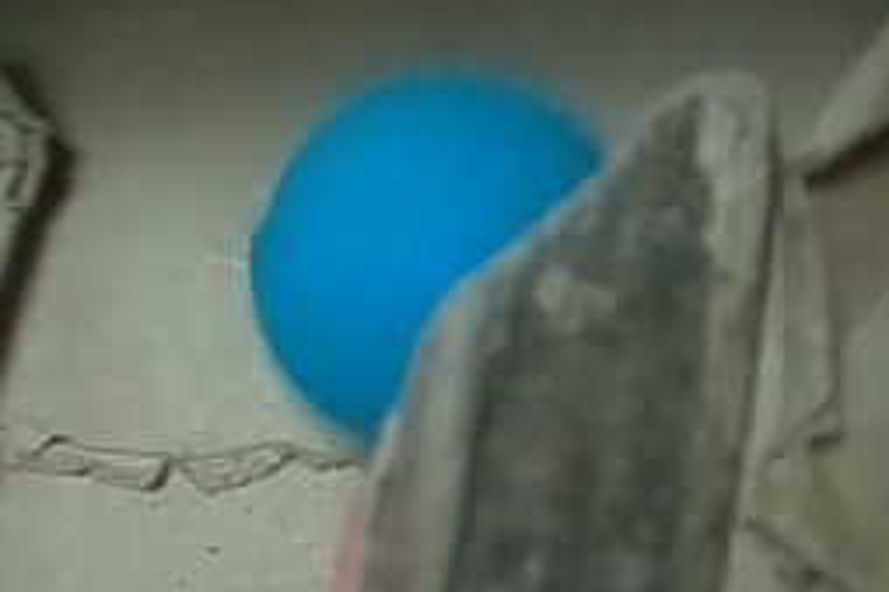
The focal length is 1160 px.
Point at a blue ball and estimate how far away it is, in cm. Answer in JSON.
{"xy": [432, 169], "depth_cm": 13.5}
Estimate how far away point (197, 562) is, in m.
0.15
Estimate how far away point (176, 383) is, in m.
0.15
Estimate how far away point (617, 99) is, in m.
0.14
